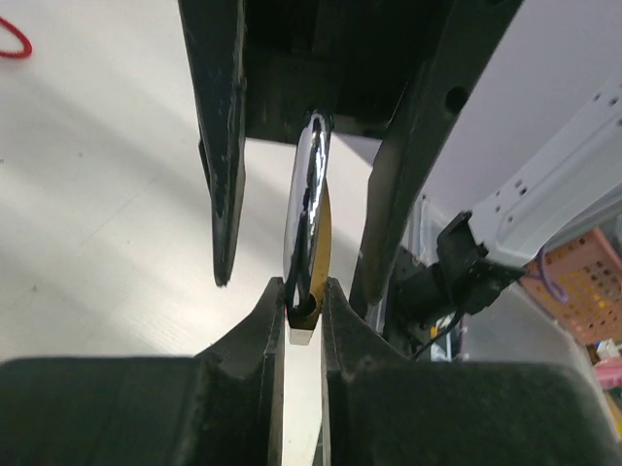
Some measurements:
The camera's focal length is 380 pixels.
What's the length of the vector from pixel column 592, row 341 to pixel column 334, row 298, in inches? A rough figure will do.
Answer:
Around 37 inches
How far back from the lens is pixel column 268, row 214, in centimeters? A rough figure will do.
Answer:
Around 42 centimeters
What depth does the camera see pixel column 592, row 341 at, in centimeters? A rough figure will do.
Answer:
Around 80 centimeters
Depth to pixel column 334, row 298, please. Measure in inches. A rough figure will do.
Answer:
Around 5 inches
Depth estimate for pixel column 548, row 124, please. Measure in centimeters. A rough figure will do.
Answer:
Around 61 centimeters
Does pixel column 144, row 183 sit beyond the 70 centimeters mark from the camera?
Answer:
No
